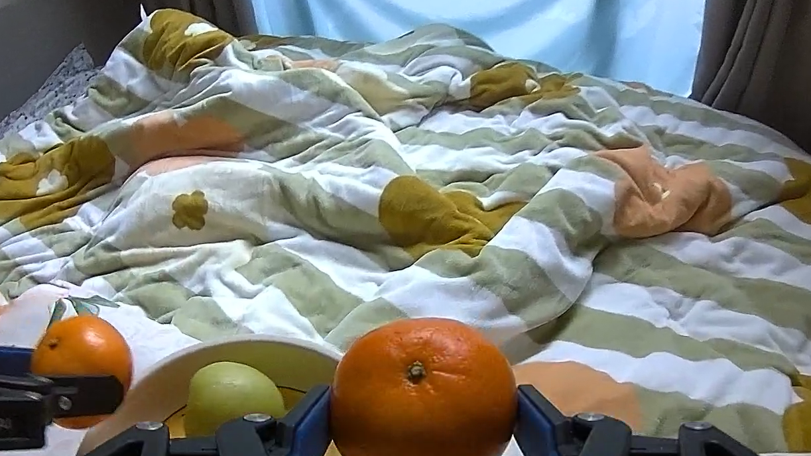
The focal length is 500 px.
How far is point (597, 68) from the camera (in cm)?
119.4
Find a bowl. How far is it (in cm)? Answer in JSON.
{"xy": [297, 364], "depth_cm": 26.9}
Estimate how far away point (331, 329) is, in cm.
53.7
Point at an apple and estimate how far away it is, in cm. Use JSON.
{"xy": [227, 391], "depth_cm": 22.4}
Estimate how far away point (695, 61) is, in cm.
108.3
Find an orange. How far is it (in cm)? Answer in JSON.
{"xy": [422, 418], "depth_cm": 11.1}
